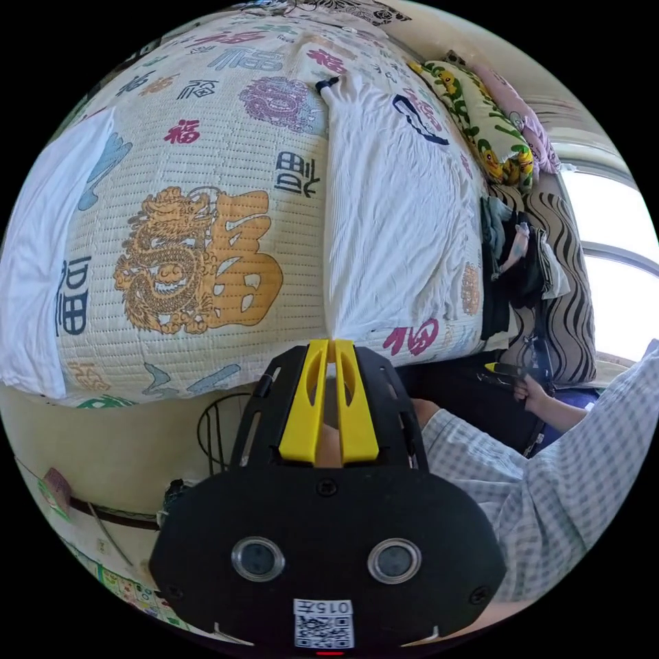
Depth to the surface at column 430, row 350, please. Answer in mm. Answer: 369
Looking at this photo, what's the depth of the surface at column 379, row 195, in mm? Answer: 230
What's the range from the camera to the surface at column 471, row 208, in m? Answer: 0.425
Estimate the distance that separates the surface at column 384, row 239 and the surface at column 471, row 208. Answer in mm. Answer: 483
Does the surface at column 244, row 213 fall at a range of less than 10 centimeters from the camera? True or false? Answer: False.
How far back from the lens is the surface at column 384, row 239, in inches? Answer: 9.7
